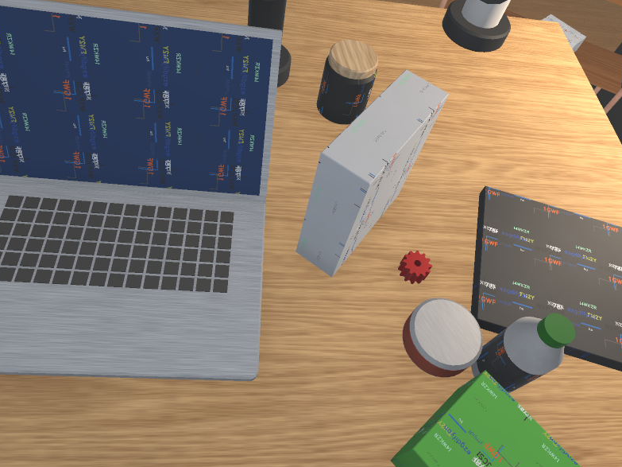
Query: Estimate the camera's range to the bottle @ (525,350). Use millimetres. Answer in a sentence.
Result: The depth is 472 millimetres.
Query: Of the two, the jar @ (346,81) and the box @ (366,169), which one is farther back? Answer in a sentence.
Result: The jar, it's more distant.
Query: Distance of the gear @ (415,267) from the lens in millimetres? Answer in a sentence.
Result: The depth is 597 millimetres.
